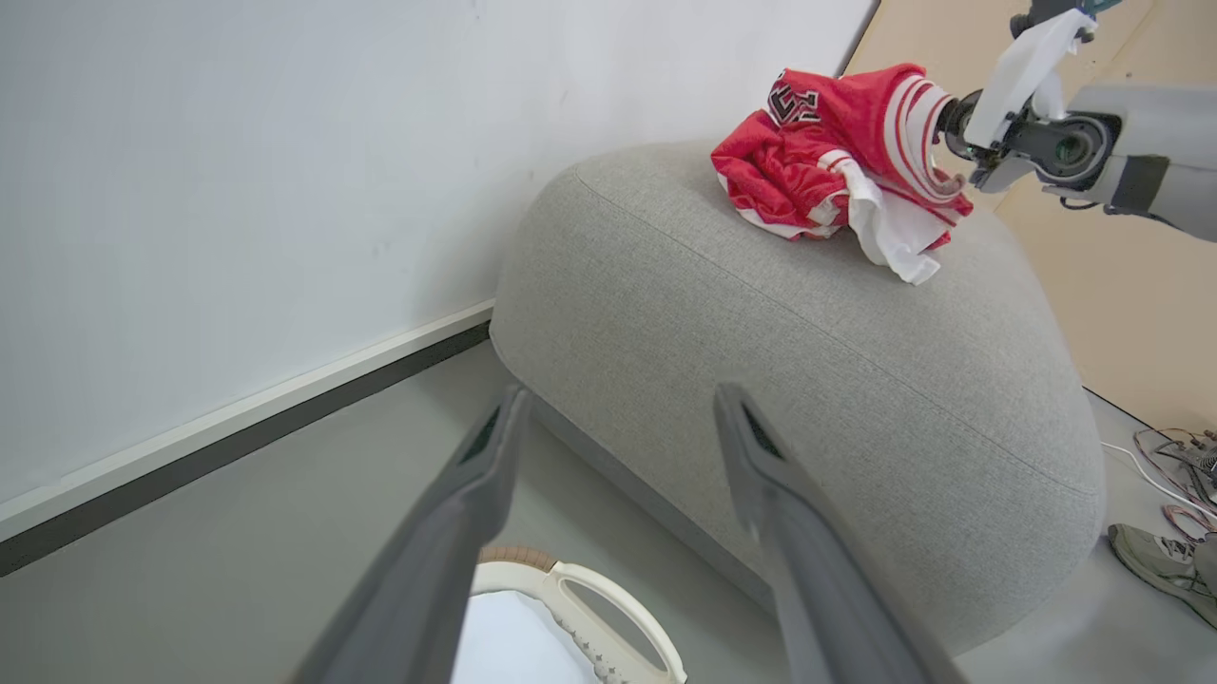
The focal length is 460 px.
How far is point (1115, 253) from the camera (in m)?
1.131
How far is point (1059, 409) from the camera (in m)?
0.341
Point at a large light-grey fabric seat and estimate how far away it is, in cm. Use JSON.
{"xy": [808, 361], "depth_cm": 35.0}
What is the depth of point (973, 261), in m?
0.480
